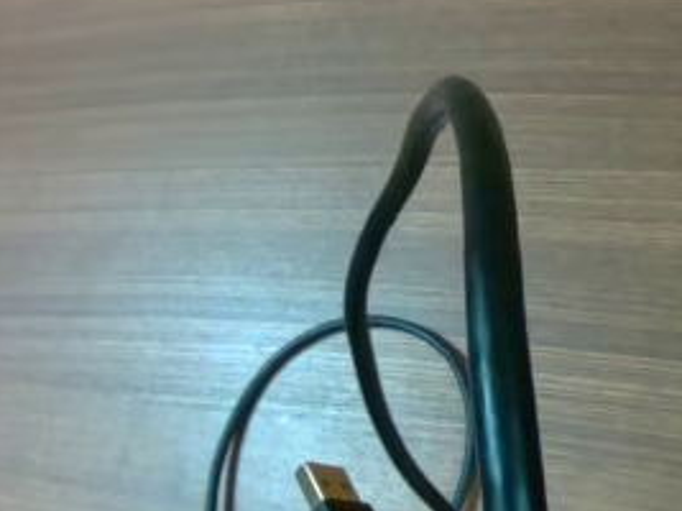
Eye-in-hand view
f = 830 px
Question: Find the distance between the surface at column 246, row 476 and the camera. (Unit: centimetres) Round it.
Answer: 43

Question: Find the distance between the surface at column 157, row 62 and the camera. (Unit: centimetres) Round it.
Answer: 57

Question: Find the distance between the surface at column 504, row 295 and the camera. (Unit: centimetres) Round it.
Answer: 9

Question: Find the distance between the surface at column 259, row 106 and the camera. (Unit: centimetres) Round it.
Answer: 51

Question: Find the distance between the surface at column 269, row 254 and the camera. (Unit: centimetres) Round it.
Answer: 47

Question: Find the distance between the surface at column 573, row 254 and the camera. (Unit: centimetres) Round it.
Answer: 39

